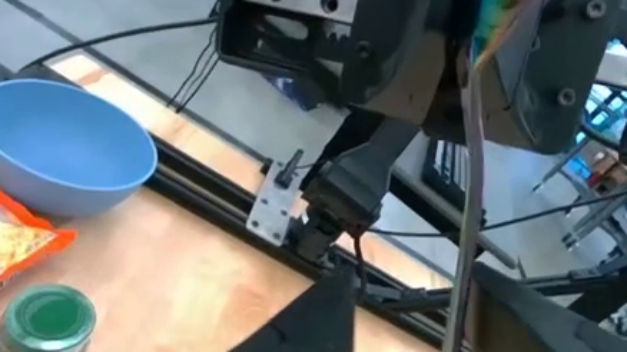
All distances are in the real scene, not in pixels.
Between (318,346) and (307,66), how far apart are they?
12.7 centimetres

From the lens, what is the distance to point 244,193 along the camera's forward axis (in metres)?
0.620

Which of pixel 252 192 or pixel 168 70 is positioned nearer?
pixel 252 192

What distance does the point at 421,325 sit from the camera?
621 millimetres

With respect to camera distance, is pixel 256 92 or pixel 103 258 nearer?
pixel 103 258

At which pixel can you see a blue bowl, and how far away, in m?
[59,149], 0.488 m

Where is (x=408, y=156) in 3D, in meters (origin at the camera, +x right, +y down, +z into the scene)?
(0.193, -0.039, 0.926)

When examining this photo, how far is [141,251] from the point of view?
0.482 m

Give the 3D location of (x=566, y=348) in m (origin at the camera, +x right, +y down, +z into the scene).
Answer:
(0.035, 0.024, 0.061)

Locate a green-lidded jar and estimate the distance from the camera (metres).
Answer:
(36, 335), 0.260 metres

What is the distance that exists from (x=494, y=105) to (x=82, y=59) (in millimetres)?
675

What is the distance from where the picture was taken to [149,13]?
3008 millimetres

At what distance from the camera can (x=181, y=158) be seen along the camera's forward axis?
60.7cm

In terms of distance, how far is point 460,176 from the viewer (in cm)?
92.2

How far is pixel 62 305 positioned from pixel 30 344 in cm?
2.7

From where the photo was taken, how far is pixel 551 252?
3856 millimetres

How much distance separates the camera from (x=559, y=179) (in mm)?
4736

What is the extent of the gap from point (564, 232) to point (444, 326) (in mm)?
4605

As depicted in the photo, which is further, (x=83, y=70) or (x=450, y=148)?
(x=450, y=148)
